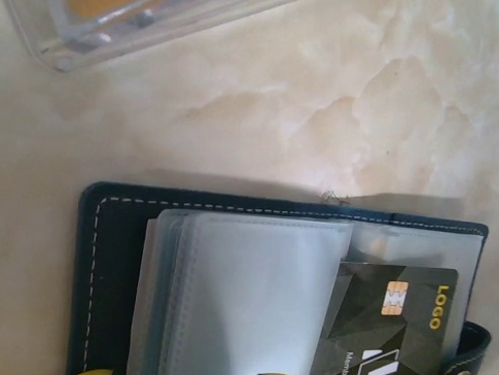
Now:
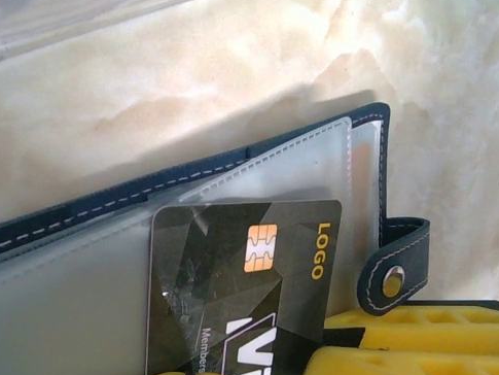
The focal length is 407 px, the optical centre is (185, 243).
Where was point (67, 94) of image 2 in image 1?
[167, 85]
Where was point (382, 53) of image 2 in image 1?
[429, 59]
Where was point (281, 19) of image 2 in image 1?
[343, 26]
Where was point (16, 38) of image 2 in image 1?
[134, 36]
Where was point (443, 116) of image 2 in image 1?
[483, 121]
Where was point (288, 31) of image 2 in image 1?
[348, 37]
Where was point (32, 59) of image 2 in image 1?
[143, 54]
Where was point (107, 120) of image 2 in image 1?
[197, 109]
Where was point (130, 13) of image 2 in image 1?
[221, 18]
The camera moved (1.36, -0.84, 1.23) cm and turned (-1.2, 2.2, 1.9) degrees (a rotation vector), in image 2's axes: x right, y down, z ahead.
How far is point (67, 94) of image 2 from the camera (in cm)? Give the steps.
Same point in image 1: (167, 85)
Lens distortion: small
With the camera's turn undone = (167, 85) rotated by (1.2, -2.2, -1.9) degrees = (146, 76)
Parallax in x = 146 − 67 = 79 px
Pixels from centre = 146 − 185 = -39 px
Depth = (focal length × move right − pixels from centre × move ahead) / parallax = (407 × 1.36 − (-39) × 1.23) / 79 = (553.52 − (-47.97)) / 79 = 601.49 / 79 = 7.6 cm
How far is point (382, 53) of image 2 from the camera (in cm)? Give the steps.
Same point in image 1: (429, 59)
Lens distortion: small
With the camera's turn undone = (429, 59) rotated by (1.2, -2.2, -1.9) degrees = (404, 45)
Parallax in x = 404 − 382 = 22 px
Pixels from centre = 404 − 185 = 219 px
Depth = (focal length × move right − pixels from centre × move ahead) / parallax = (407 × 1.36 − 219 × 1.23) / 22 = (553.52 − 269.37) / 22 = 284.15 / 22 = 12.9 cm
